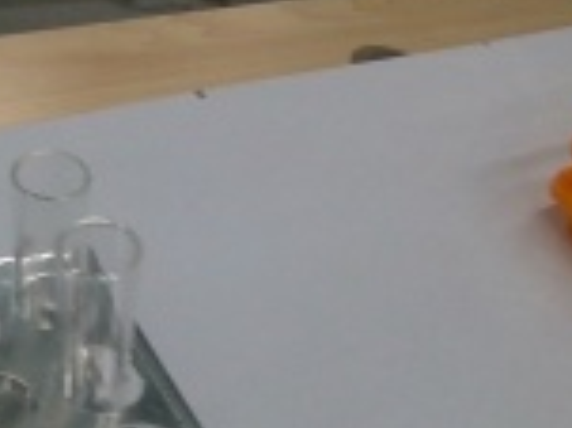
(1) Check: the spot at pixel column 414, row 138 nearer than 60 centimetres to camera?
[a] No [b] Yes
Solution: b
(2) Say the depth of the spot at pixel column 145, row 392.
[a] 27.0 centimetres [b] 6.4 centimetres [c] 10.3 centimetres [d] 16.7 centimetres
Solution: d
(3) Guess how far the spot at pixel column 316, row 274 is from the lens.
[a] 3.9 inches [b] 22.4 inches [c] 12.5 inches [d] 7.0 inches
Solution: c
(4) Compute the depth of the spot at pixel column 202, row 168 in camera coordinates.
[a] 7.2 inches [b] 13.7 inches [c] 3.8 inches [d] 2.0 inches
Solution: b
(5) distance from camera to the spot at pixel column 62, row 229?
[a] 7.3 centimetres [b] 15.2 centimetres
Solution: b
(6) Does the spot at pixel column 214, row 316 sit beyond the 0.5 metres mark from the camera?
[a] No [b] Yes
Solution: a
